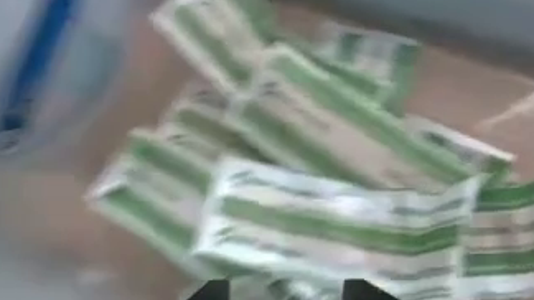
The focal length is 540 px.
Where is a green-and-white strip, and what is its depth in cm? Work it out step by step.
Pixel: (328, 238)
Edges: (205, 207), (460, 239)
Size in pixels = sqrt((460 - 205)^2 + (239 - 207)^2) = 257 px
True size ≈ 7.6 cm
Depth = focal length * true size / size in pixels = 540 * 7.6 / 257 = 16.0 cm
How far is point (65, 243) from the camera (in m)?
0.203
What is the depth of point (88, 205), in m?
0.204
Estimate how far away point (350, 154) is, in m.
0.169
